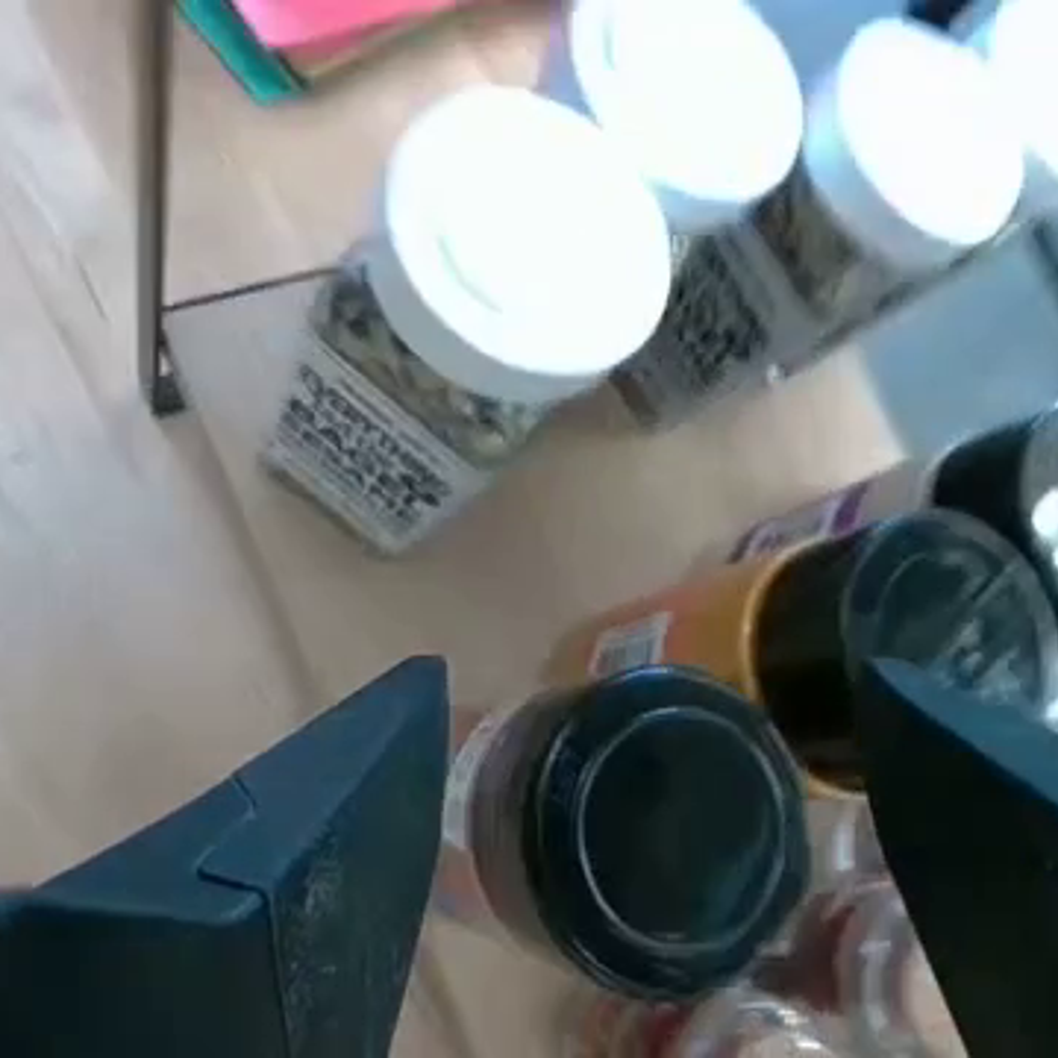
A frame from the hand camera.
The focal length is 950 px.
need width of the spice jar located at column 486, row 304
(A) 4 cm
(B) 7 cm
(A)
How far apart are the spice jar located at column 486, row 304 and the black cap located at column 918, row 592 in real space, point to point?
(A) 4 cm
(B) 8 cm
(B)
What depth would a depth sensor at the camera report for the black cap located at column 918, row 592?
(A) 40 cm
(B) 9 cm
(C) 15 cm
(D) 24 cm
(C)
